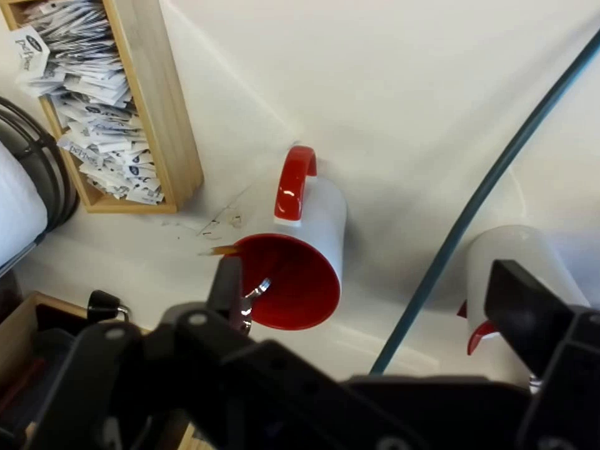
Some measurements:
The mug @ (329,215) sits 354mm from the camera.
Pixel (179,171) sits 376mm from the camera.
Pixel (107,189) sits 375mm from the camera.
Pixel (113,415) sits 82mm from the camera.
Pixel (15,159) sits 402mm from the camera.
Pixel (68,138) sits 350mm from the camera.
